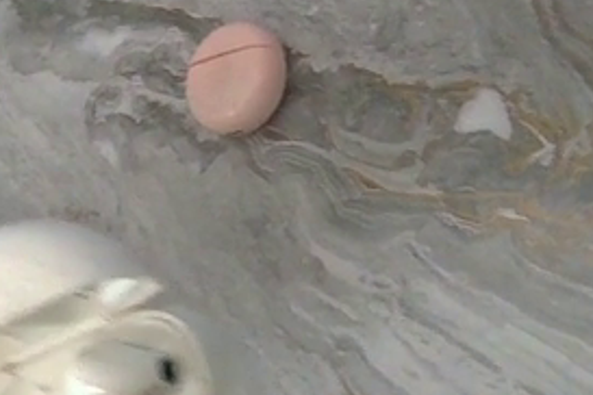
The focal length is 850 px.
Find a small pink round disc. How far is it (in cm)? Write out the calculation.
Pixel: (235, 87)
Endpoints: (236, 22), (236, 133)
Apparent size = 133 − 22 = 111 px
Actual size ≈ 4.8 cm
Distance = focal length × actual size / apparent size = 850 × 4.8 / 111 = 36.8 cm
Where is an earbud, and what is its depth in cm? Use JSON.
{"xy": [118, 383], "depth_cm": 12.5}
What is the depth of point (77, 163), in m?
0.446
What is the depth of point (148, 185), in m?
0.406
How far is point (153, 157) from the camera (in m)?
0.409
